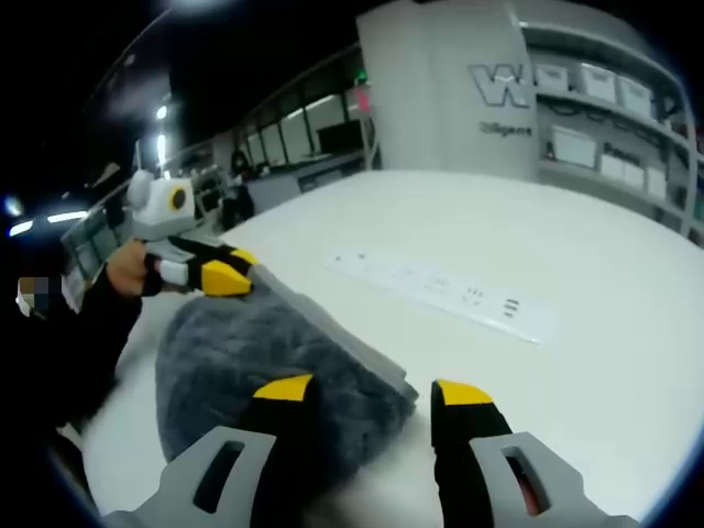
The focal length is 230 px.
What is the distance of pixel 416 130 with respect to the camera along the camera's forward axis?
2.009 m

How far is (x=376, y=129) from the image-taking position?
7.260 feet

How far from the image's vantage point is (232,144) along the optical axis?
4340 mm

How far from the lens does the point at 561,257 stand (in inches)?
9.10

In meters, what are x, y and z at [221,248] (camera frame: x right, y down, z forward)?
(-0.155, -0.030, 0.213)

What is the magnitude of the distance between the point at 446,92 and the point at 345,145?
179.9 centimetres

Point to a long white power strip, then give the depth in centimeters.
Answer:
(440, 292), 23.0 centimeters

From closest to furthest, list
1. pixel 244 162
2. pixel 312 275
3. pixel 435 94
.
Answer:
1. pixel 312 275
2. pixel 435 94
3. pixel 244 162

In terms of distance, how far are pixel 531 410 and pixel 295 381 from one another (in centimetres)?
15.2

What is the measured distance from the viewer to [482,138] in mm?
1776

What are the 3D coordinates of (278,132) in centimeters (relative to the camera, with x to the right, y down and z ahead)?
(-184.9, -301.8, 397.3)

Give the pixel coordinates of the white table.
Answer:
[572,231]

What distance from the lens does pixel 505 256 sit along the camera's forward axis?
259 mm

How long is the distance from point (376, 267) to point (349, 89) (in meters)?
3.755

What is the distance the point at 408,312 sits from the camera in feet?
0.705

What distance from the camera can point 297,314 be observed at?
0.480 feet

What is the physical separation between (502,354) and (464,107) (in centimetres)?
244.3

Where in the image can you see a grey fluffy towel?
(237, 353)

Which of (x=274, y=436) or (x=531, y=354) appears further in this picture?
(x=531, y=354)

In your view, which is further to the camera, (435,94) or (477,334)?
(435,94)
